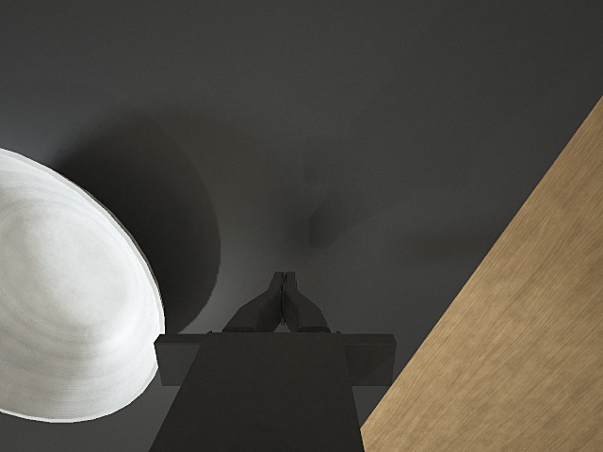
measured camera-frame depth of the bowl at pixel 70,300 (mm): 203
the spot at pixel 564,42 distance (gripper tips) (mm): 193
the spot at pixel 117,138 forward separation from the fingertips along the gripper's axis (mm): 35
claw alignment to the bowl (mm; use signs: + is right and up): [-159, -32]
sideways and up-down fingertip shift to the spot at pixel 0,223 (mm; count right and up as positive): [-192, 27]
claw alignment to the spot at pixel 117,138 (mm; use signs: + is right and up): [-103, 81]
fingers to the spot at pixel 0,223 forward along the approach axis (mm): 36
